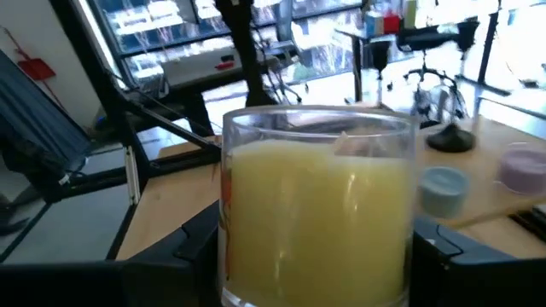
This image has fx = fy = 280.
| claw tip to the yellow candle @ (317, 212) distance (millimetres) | 53 |
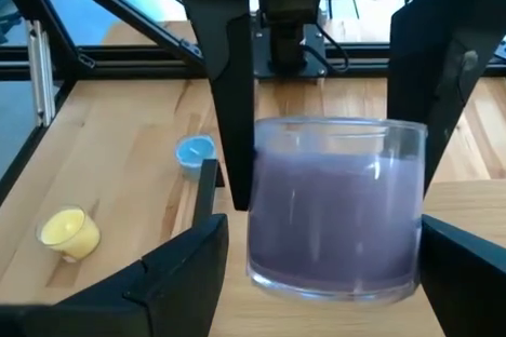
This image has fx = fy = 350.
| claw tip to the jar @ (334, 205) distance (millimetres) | 32 |
